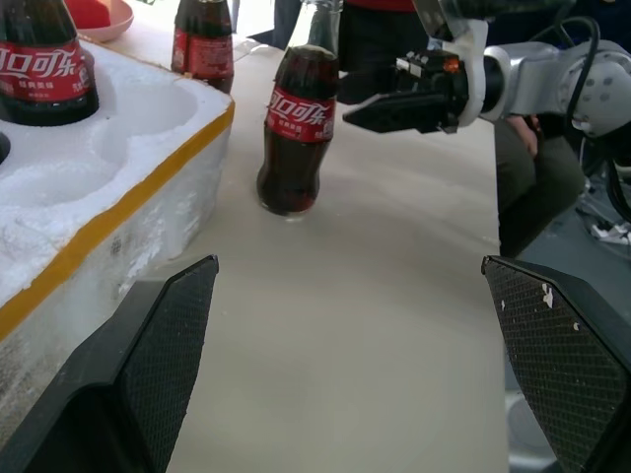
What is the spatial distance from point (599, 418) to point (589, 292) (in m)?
0.02

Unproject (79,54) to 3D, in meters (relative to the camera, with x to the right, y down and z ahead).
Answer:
(-0.149, -0.117, 0.244)

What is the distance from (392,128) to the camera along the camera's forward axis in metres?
0.29

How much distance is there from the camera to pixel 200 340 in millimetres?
88

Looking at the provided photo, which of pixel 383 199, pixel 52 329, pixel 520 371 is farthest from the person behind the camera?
pixel 383 199

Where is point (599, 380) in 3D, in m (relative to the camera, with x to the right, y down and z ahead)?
(0.045, 0.023, 0.061)

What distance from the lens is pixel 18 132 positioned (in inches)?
9.07

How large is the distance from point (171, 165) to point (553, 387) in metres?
0.20

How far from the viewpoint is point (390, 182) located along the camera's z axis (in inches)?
16.32

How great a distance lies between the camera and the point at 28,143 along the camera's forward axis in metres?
0.23

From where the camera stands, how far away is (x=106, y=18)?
503mm

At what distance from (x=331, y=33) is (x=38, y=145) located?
19.5cm

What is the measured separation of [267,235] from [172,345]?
0.25 m

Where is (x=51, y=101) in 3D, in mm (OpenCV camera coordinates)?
(-161, -84, 236)

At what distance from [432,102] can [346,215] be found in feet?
0.40

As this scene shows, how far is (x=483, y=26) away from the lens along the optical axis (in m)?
0.29

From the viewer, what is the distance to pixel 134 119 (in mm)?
257

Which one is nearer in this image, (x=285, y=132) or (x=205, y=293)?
(x=205, y=293)

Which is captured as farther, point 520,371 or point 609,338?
point 520,371

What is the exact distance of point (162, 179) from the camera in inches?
8.19

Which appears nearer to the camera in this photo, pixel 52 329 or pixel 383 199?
pixel 52 329

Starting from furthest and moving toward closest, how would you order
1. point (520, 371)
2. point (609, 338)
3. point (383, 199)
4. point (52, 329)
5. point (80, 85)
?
1. point (383, 199)
2. point (80, 85)
3. point (52, 329)
4. point (520, 371)
5. point (609, 338)
